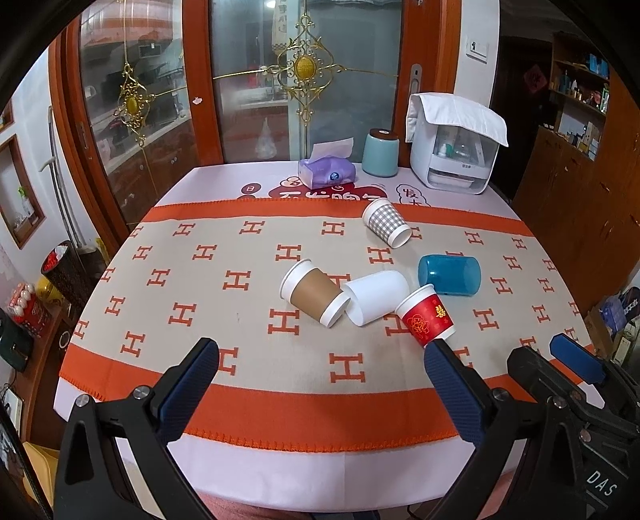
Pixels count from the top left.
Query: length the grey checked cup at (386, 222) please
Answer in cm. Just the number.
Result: 10.4
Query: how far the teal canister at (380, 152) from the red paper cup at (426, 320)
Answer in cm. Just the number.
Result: 53.3
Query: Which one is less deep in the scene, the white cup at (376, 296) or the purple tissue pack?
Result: white cup
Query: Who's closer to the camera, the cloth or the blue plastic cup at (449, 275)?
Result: blue plastic cup
